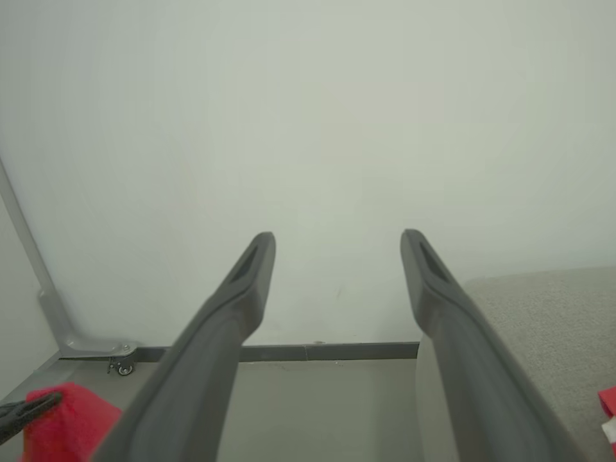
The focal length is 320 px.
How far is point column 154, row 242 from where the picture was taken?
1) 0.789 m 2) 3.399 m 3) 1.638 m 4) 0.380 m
1)
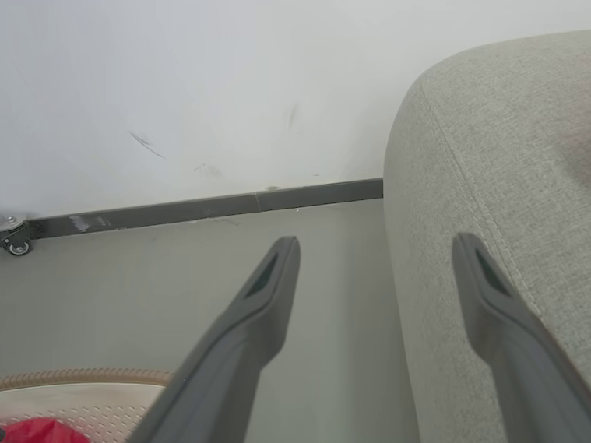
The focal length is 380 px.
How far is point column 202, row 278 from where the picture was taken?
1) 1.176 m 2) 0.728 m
2)
